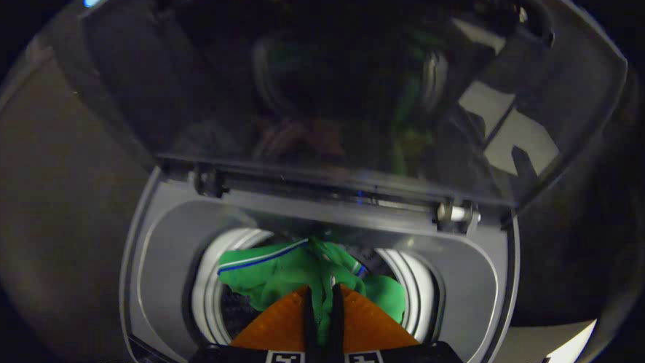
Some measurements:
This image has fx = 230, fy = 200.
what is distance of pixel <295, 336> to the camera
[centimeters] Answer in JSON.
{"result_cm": 8.1}
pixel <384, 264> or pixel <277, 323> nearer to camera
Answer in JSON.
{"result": "pixel <277, 323>"}
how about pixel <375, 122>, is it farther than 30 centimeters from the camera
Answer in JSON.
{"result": false}
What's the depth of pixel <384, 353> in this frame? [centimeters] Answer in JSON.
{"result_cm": 6.3}
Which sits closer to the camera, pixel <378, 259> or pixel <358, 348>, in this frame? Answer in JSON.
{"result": "pixel <358, 348>"}
